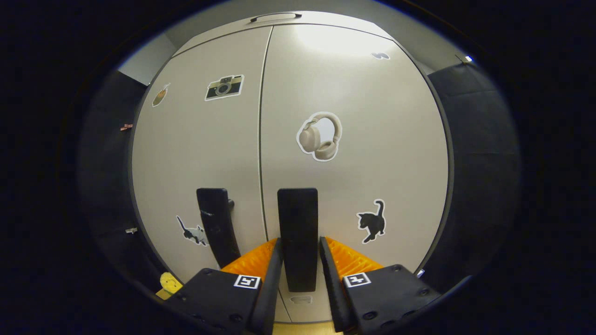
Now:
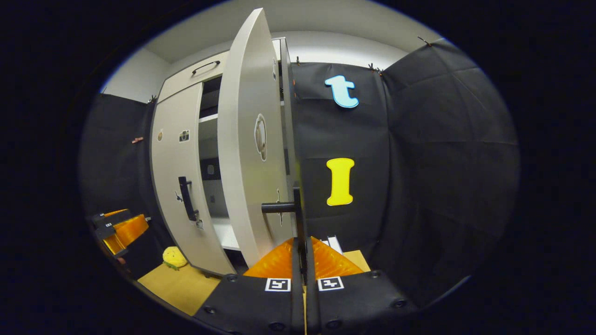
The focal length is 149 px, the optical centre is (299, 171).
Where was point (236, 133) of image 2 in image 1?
moved
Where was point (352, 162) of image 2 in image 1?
hidden
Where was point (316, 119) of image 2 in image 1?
hidden
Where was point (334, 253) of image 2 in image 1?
on the gripper
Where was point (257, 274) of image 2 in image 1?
on the gripper
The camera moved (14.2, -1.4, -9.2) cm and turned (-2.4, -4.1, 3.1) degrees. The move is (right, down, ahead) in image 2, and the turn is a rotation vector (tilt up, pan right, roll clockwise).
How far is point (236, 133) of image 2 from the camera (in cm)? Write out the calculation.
Same point in image 1: it moved, so can't triangulate
Depth ≈ 10.0 cm
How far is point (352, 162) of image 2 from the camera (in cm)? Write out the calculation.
Same point in image 1: hidden, so can't triangulate
Depth ≈ 83.3 cm
